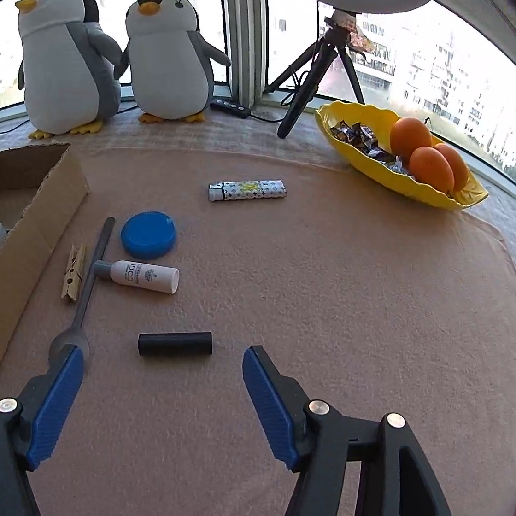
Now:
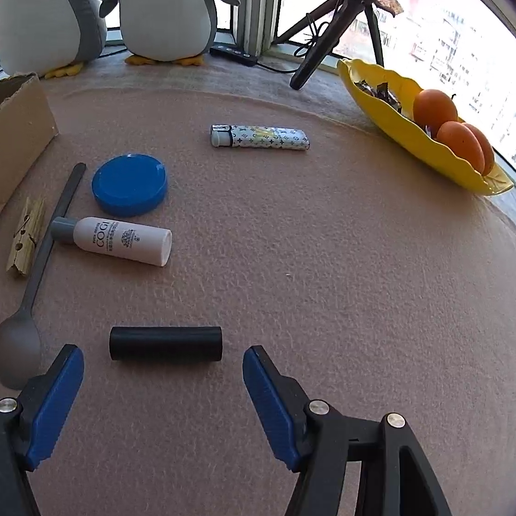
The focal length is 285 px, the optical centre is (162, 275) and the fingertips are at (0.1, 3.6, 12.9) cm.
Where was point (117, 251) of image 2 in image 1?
[141, 284]
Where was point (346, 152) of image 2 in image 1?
[320, 192]
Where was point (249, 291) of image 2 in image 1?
[233, 308]
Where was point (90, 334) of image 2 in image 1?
[124, 341]
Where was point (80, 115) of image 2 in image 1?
[106, 174]
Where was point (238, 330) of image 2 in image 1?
[225, 335]
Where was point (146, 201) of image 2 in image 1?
[160, 247]
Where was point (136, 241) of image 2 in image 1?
[154, 277]
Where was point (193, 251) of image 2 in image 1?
[194, 282]
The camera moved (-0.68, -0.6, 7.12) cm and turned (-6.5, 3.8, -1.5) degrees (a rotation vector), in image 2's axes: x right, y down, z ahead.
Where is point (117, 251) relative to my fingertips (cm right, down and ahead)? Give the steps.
In image 1: (141, 284)
Lens distortion: small
Corrected for the turn = (141, 284) rotated by (6.5, -3.8, 1.5) degrees = (122, 251)
Shift in x = 122 − 117 = 5 px, too small to triangulate
Estimated depth ≈ 15.1 cm
Right of the camera = (x − centre x) × depth / focal length = (117 − 162) × 15.1 / 285 = -2.4 cm
Down from the camera = (y − centre y) × depth / focal length = (251 − 275) × 15.1 / 285 = -1.3 cm
Offset = (right, down, depth) − fingertips = (-2.4, -1.3, 15.1) − (0.1, 3.6, 12.9) = (-2.5, -4.9, 2.2) cm
Between the fingers? no
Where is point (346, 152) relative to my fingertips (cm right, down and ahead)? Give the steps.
In image 1: (320, 192)
Lens distortion: too large to triangulate
Estimated depth ≈ 20.1 cm
Right of the camera ≈ 16.7 cm
Down from the camera ≈ -11.1 cm
Offset = (right, down, depth) − fingertips = (16.7, -11.1, 20.1) − (0.1, 3.6, 12.9) = (16.6, -14.7, 7.2) cm
Between the fingers? no
